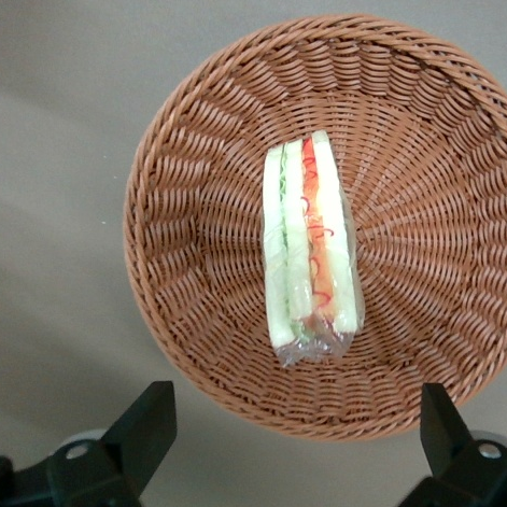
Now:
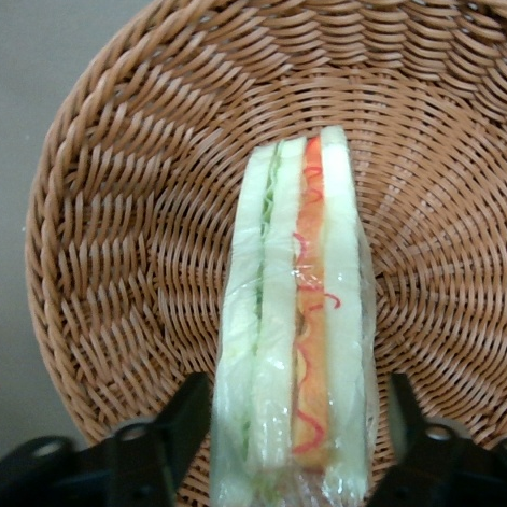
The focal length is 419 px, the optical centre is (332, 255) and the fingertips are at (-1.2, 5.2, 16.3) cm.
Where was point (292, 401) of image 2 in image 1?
[311, 286]
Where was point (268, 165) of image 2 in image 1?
[279, 159]
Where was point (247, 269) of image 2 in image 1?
[275, 220]
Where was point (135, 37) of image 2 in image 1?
[192, 85]
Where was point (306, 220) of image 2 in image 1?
[308, 188]
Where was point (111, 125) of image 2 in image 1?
[176, 141]
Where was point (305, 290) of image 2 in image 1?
[312, 228]
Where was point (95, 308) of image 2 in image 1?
[167, 268]
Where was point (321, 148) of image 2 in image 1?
[313, 145]
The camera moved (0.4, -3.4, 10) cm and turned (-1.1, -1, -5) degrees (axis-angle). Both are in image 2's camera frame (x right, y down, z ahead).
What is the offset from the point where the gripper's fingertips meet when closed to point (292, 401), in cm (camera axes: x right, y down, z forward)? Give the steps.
In image 1: (311, 286)
Lens distortion: small
Corrected for the turn = (311, 286) rotated by (1.1, 1, 5) degrees = (316, 276)
Shift in y = 276 - 401 = -125 px
Pixels from centre = 276 - 255 = 21 px
Depth = (focal length * move down - pixels from centre * move ahead) / shift = (419 * (-3.4) - 21 * 10) / (-125) = (-1424.6 - 210) / (-125) = -1634.6 / (-125) = 13.1 cm
Right of the camera = (x - centre x) * depth / focal length = (292 - 332) * 13.1 / 419 = -1.3 cm
Down from the camera = (y - centre y) * depth / focal length = (401 - 255) * 13.1 / 419 = 4.6 cm
Offset = (right, down, depth) - fingertips = (-1.3, 4.6, 13.1) - (-1.2, 5.2, 16.3) = (-0.1, -0.6, -3.2) cm
Is that point where the fingertips would close? maybe
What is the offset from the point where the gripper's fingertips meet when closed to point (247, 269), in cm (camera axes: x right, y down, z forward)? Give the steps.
In image 1: (275, 220)
Lens distortion: small
Corrected for the turn = (275, 220) rotated by (1.1, 1, 5) degrees = (286, 207)
Shift in y = 207 - 269 = -62 px
Pixels from centre = 207 - 255 = -48 px
Depth = (focal length * move down - pixels from centre * move ahead) / shift = (419 * (-3.4) - (-48) * 10) / (-62) = (-1424.6 - (-480)) / (-62) = -944.6 / (-62) = 15.2 cm
Right of the camera = (x - centre x) * depth / focal length = (247 - 332) * 15.2 / 419 = -3.1 cm
Down from the camera = (y - centre y) * depth / focal length = (269 - 255) * 15.2 / 419 = 0.5 cm
Offset = (right, down, depth) - fingertips = (-3.1, 0.5, 15.2) - (-1.2, 5.2, 16.3) = (-1.9, -4.7, -1.1) cm
Is that point where the fingertips would close? no
